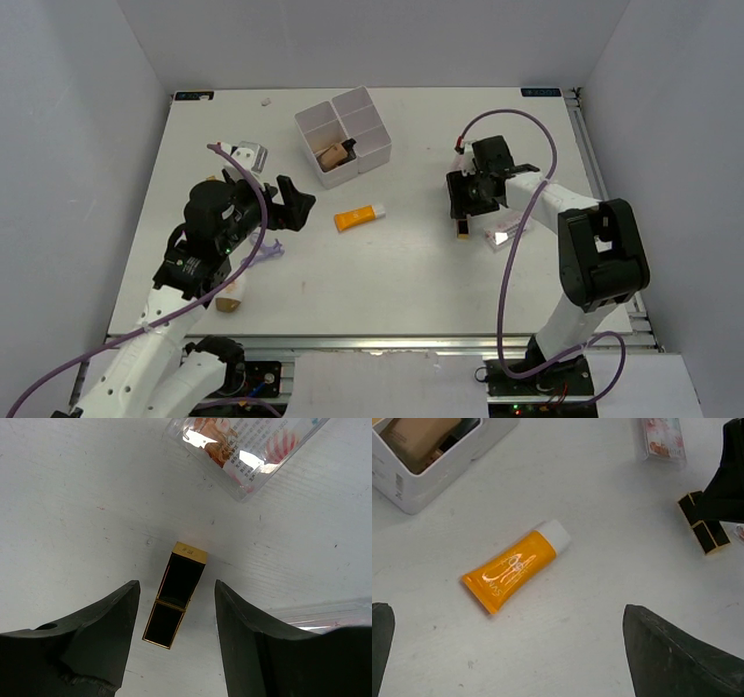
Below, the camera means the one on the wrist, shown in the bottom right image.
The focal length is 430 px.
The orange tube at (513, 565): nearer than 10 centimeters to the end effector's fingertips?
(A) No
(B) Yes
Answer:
(A) No
